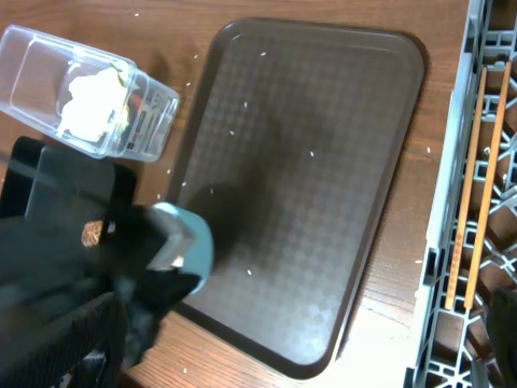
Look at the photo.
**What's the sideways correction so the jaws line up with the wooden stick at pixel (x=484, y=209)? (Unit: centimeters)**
right 16.3

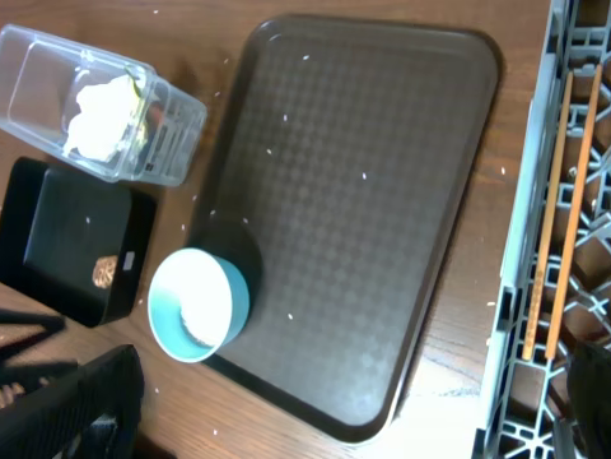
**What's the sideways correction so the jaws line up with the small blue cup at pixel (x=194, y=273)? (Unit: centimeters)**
left 19.0

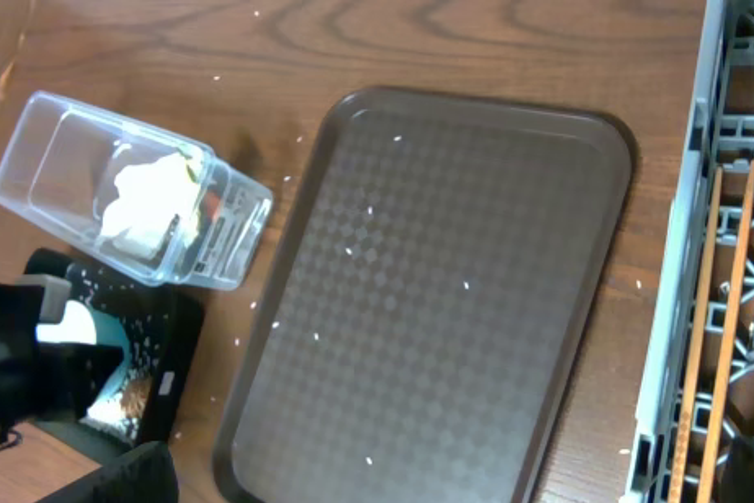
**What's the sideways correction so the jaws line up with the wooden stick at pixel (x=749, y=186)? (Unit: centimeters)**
right 19.5

